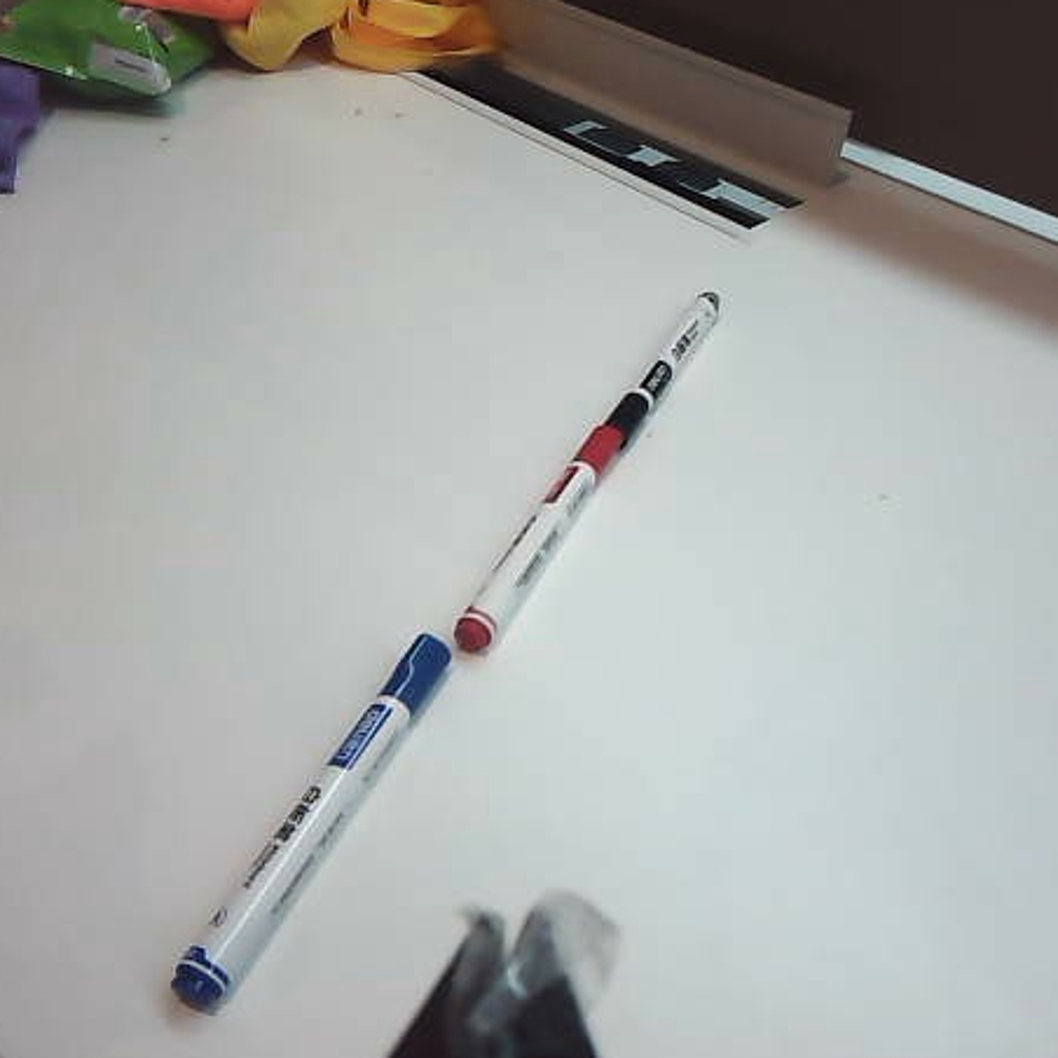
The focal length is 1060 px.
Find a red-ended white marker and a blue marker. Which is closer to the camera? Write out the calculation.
Red-ended white marker: at (490, 616), depth: about 41.7 cm
Blue marker: at (214, 967), depth: about 30.9 cm
Comparison: 30.9 < 41.7
Answer: blue marker
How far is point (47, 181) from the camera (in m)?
0.696
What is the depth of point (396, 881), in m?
0.345
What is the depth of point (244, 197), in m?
0.696
